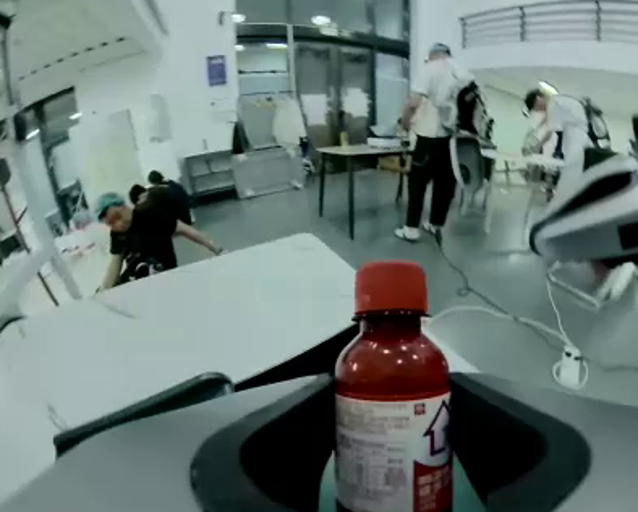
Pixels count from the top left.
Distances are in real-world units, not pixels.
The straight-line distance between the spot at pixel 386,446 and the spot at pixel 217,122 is 4389 millimeters.
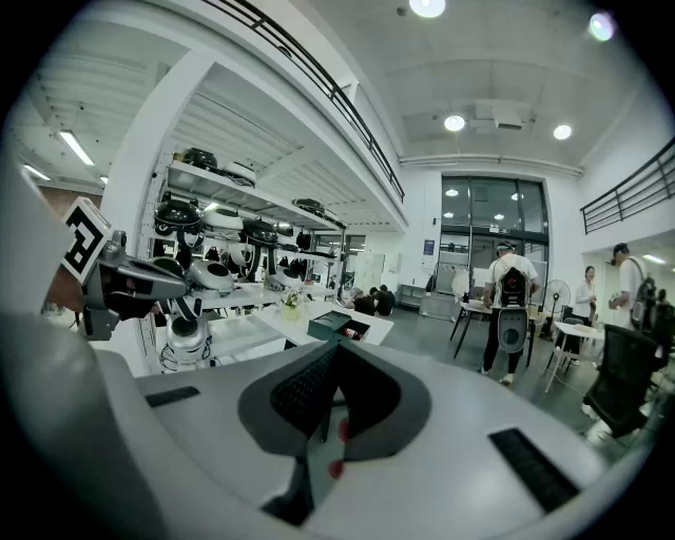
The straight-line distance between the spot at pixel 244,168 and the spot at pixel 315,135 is 856 millimeters.
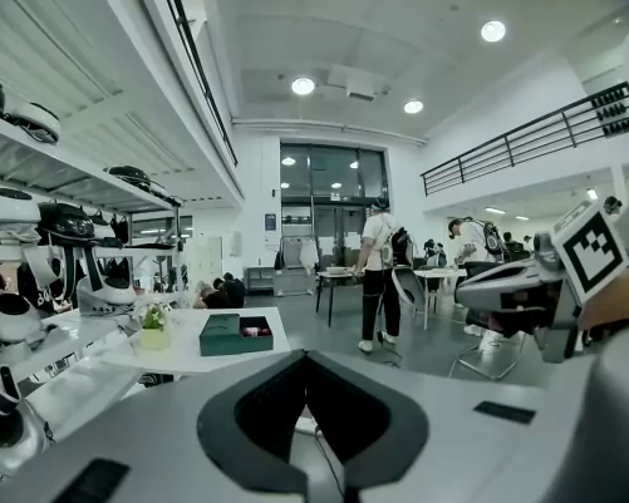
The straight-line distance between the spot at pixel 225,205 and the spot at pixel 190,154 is 2925 millimeters.
